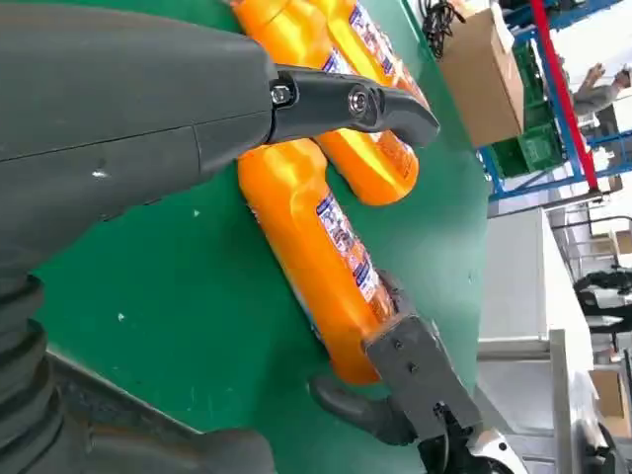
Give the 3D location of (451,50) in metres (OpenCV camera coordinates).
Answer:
(0.263, -0.360, 0.808)

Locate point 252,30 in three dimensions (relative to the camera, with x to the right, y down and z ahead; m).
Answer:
(-0.055, -0.181, 0.371)

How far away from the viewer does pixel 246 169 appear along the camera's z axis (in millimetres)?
336

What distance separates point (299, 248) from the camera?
34.4 centimetres

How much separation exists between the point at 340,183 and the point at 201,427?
0.947 feet

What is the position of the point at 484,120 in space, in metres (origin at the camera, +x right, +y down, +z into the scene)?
(0.346, -0.239, 0.858)

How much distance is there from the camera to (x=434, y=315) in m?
0.618

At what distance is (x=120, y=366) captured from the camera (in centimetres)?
26.3

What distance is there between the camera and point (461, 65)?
806 millimetres

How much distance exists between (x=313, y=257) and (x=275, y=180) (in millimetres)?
69

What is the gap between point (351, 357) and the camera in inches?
14.59

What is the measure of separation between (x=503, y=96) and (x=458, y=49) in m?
0.126

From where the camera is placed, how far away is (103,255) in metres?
0.267

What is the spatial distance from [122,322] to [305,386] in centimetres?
18.3

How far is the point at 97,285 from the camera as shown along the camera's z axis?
261 mm

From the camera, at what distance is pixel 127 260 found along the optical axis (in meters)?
0.279
